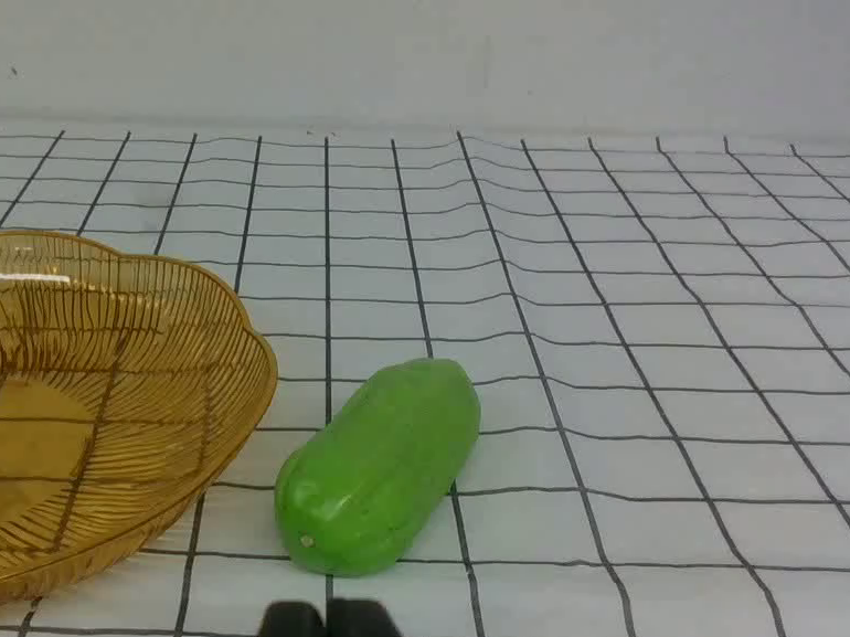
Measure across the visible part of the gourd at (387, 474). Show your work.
True size ≈ 4.7 cm
Endpoints: (332, 418), (428, 516)
Size in pixels = √((428 − 332)² + (516 − 418)²) = 137 px
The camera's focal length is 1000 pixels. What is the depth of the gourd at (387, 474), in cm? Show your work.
Depth = focal length × true size / size in pixels = 1000 × 4.7 / 137 = 34.3 cm
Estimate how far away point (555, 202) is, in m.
0.607
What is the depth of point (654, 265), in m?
0.533
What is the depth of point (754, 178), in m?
0.636
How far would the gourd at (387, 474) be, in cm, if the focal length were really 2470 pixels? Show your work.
Depth = focal length × true size / size in pixels = 2470 × 4.7 / 137 = 84.7 cm
